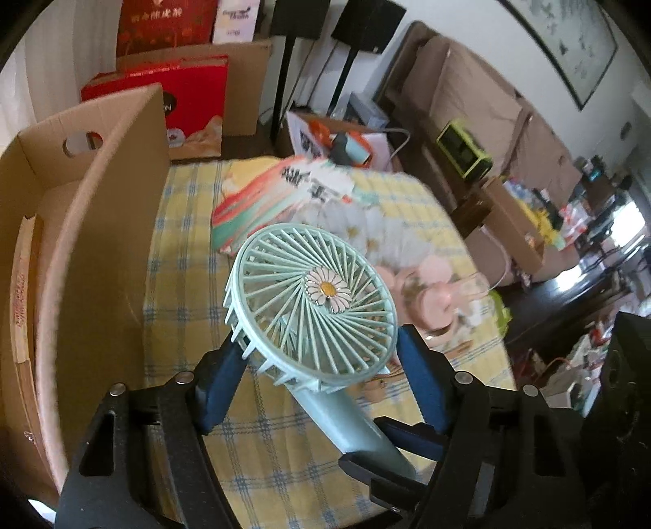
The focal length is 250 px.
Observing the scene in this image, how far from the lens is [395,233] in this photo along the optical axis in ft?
0.93

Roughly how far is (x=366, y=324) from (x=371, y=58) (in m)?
1.09

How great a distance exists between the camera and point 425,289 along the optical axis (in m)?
0.21

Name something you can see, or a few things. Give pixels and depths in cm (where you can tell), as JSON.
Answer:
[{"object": "yellow plaid cloth", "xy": [196, 260], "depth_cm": 20.6}, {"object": "open cardboard box", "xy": [73, 227]}, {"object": "mint-green handheld fan", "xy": [311, 309], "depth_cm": 10.0}]

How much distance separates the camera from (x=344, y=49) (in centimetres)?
68.3

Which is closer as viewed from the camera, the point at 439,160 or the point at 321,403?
the point at 321,403

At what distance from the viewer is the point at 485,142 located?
2.522ft

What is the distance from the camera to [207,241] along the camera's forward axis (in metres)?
0.22

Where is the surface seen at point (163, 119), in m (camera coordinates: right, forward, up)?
(-0.168, 0.192, 0.150)

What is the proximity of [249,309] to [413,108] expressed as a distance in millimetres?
924

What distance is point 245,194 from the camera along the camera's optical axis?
257mm

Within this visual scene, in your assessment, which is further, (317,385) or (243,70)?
(243,70)

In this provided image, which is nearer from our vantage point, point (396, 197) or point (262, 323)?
point (262, 323)

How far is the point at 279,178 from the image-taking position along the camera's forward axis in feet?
0.92

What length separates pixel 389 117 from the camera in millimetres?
810

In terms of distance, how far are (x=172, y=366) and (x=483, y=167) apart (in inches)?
25.57

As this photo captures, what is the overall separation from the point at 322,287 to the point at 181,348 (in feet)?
0.45

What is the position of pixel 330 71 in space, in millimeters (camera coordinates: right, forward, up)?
(25, 776, 744)
